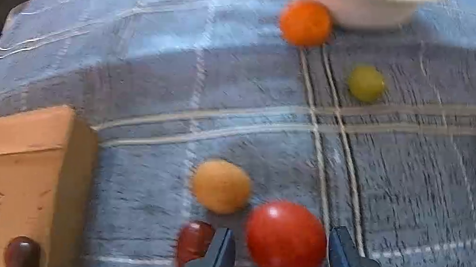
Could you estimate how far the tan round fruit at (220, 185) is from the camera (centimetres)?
~12.8 centimetres

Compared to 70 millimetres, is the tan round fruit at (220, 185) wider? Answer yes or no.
no

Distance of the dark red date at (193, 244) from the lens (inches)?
~4.7 inches

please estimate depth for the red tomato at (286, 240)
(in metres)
~0.109 metres

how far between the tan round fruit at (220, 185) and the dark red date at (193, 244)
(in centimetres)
~2.9 centimetres

